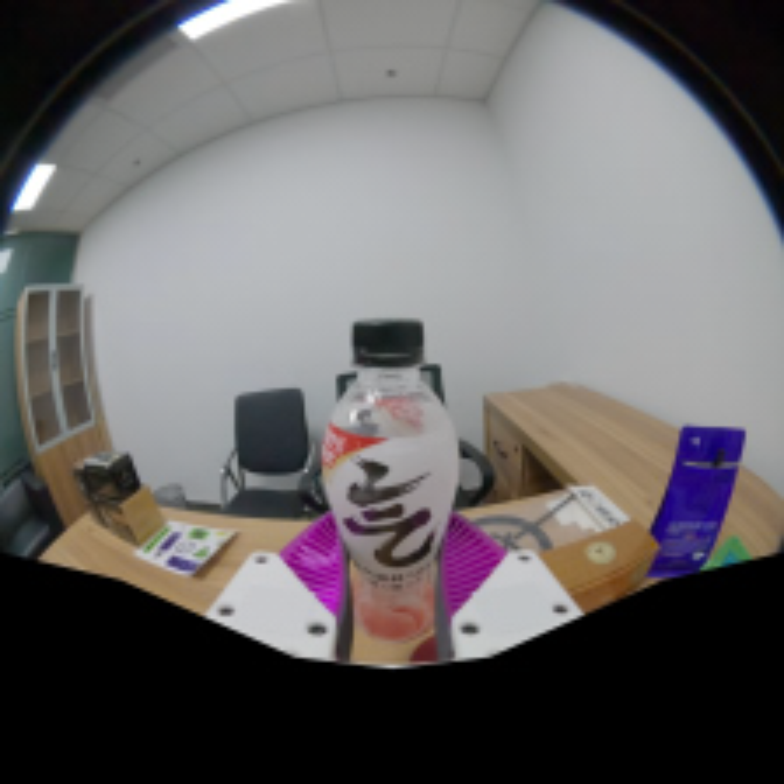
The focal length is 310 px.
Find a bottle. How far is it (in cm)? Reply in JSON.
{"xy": [390, 453], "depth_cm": 9.6}
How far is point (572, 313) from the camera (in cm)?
116.0
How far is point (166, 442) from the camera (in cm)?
160.9
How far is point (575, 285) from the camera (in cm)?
108.0
